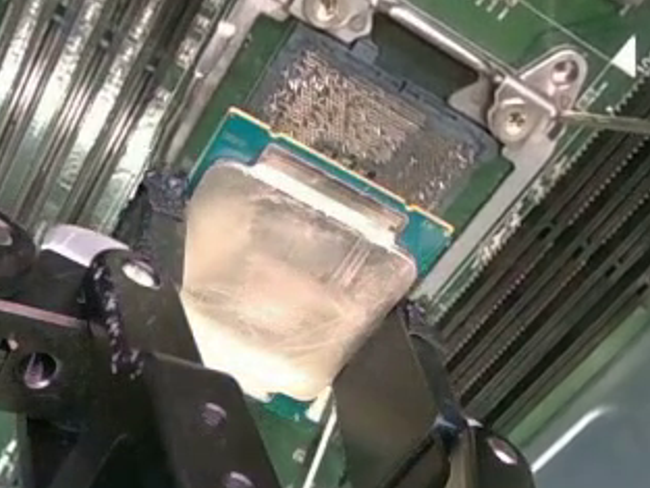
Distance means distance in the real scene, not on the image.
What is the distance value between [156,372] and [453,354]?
0.445ft

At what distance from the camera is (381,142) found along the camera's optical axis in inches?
7.17

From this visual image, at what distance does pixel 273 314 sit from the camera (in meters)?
0.150

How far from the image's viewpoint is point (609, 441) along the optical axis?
21.1cm

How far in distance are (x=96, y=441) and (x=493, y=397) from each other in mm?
147

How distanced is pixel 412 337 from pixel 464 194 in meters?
0.056

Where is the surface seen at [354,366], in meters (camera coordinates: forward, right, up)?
(0.155, 0.005, -0.023)

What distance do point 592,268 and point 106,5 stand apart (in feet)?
0.409

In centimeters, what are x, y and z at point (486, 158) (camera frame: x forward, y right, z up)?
(18.4, 3.4, 1.8)

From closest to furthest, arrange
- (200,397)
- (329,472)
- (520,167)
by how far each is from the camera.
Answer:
(200,397) < (520,167) < (329,472)

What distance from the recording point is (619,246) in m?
0.198

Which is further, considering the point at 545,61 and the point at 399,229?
the point at 545,61

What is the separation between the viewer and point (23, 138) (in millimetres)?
174

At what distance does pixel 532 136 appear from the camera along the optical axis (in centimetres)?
18.5

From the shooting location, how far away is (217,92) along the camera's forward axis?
17.5 cm

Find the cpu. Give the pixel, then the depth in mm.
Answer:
(289, 275), 147 mm

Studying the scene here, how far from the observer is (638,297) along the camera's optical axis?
0.208 meters

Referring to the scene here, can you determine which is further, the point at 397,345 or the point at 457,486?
the point at 397,345
